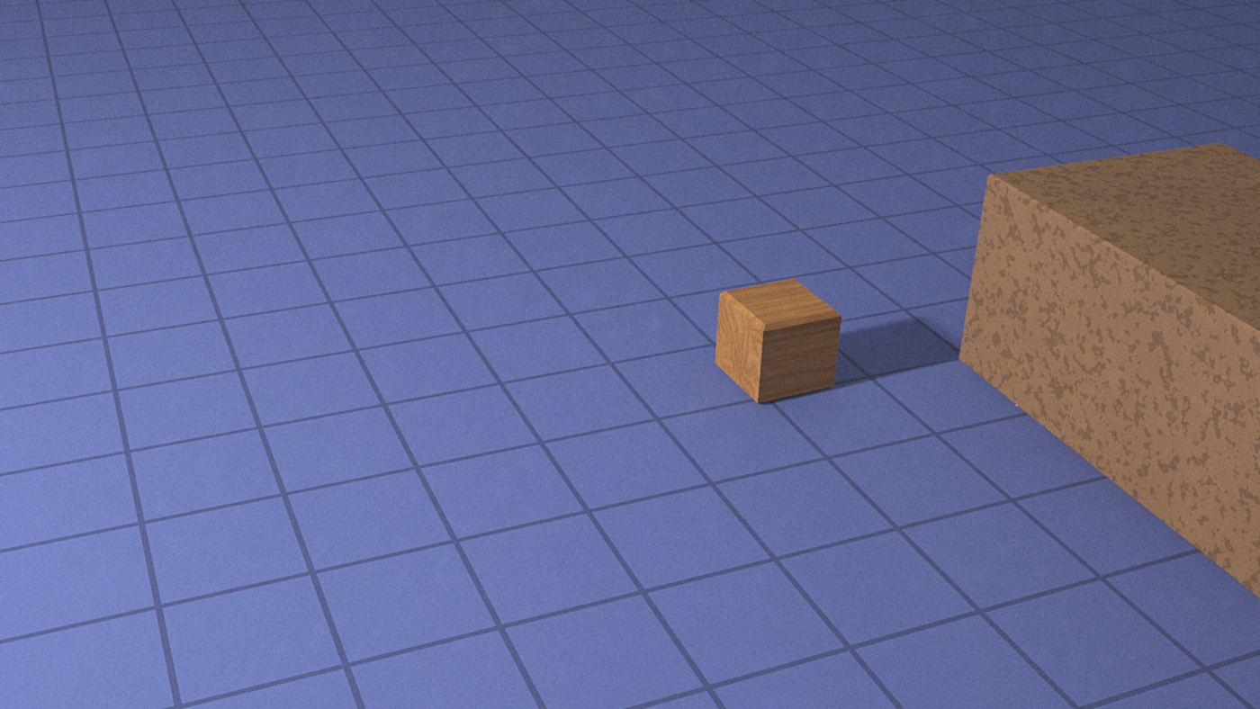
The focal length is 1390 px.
Is the cube at (777, 340) more remote from the camera than the surface at (974, 199)? Yes or no?
=> no
What's the range from the camera to the surface at (1010, 163)? Measure in cm. Number only.
=> 62.0
Give the depth of the surface at (1103, 403) relative to the camera. Measure in cm. Number only.
=> 39.2
